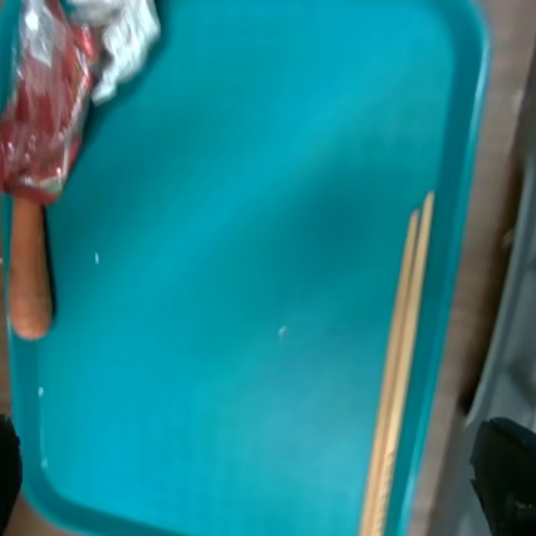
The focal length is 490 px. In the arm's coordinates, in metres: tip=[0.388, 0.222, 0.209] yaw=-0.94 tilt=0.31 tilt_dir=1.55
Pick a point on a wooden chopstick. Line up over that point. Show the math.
Wooden chopstick: at (402, 340)
Where the gripper would land: (335, 240)
Offset right in the picture ~ 0.044 m
Offset up in the picture ~ -0.060 m
Picture right, in the arm's axes = (cos(yaw), sin(yaw)) = (cos(-0.94), sin(-0.94)) = (0.590, -0.808)
Picture up, in the arm's axes = (-sin(yaw), cos(yaw)) = (0.808, 0.590)
Move = offset right * picture right + offset up * picture up = 0.044 * (0.590, -0.808) + (-0.060) * (0.808, 0.590) = (-0.023, -0.071) m
Goal = tip + move = (0.388, 0.222) + (-0.023, -0.071) = (0.365, 0.151) m
Distance to move = sqrt((-0.023)**2 + (-0.071)**2) = 0.075 m
Lined up to begin with (within 0.02 m)? 0.075 >= 0.02, so no
